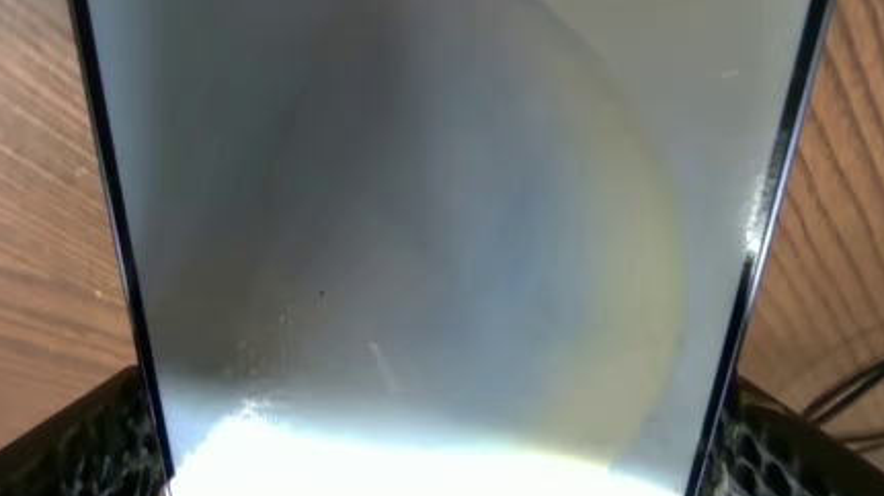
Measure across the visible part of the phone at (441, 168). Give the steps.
True size ≈ 7.5 cm
Edge pixels: (103, 168), (786, 168)
Size in pixels = 786 - 103 = 683 px
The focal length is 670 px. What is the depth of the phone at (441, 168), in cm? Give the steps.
Distance = focal length * true size / size in pixels = 670 * 7.5 / 683 = 7.4 cm
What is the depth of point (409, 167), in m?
0.073
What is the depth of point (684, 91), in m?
0.068
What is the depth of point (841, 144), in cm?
20.7
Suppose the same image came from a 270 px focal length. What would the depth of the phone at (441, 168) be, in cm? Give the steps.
Distance = focal length * true size / size in pixels = 270 * 7.5 / 683 = 3.0 cm
